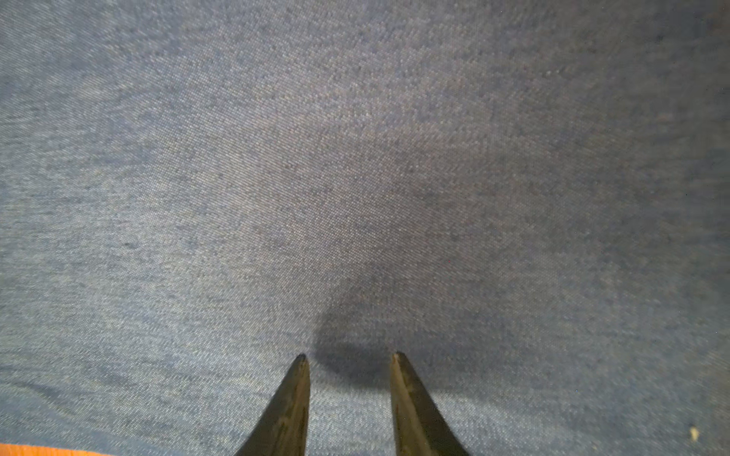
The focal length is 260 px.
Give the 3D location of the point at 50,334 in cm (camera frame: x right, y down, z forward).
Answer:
(-14.4, 5.0, 12.2)

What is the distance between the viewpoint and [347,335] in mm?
102

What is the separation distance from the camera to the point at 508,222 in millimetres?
88

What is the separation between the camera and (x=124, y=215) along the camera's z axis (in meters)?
0.10

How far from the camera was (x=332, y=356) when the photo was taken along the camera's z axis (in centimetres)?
10.4

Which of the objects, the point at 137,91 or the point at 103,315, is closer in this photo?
the point at 137,91

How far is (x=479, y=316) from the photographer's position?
9.5cm

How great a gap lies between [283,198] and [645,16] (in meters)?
0.12

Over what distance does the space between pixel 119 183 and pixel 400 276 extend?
11.7cm

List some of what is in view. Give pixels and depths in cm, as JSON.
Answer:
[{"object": "denim", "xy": [356, 178], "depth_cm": 9.1}]

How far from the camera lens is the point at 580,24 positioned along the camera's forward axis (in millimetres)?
76

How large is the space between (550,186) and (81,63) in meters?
0.17

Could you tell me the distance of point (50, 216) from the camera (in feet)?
0.36

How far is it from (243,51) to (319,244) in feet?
0.23

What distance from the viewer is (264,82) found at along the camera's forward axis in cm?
8.9

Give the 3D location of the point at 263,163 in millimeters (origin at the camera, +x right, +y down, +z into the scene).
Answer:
(-32, -21, 94)

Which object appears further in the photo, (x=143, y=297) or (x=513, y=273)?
(x=143, y=297)
